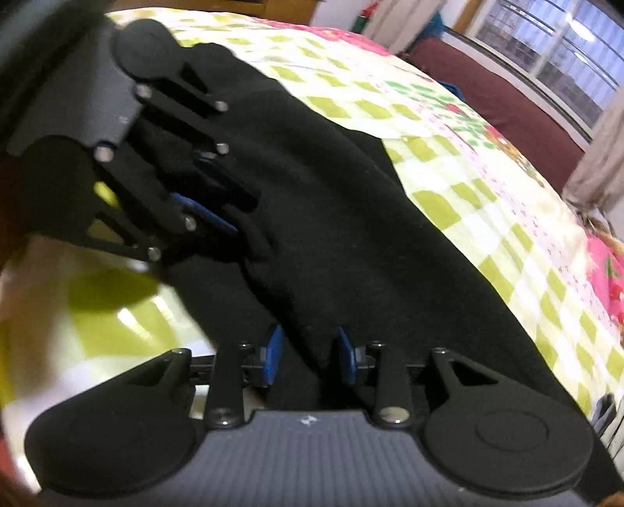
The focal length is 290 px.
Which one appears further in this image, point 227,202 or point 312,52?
point 312,52

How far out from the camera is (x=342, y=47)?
700mm

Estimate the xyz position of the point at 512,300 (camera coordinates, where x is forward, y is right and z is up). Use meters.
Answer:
(0.251, 0.217, -0.039)

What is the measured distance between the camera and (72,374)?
0.10 m

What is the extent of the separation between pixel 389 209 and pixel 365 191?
2.0 cm

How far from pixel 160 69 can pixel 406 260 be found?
18.3 cm

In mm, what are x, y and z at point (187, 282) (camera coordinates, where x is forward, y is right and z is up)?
(149, -66, -10)

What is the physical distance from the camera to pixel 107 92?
0.09 meters

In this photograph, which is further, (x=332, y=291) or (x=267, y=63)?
(x=267, y=63)

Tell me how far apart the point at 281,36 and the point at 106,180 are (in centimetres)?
62.2

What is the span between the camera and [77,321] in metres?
0.11

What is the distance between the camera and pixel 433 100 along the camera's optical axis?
2.268ft

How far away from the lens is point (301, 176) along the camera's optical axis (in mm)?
198

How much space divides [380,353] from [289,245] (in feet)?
0.33

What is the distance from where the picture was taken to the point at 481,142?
594 millimetres

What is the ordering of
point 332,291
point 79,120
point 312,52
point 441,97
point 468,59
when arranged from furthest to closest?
point 468,59
point 441,97
point 312,52
point 332,291
point 79,120

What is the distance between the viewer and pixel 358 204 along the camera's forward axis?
0.19m
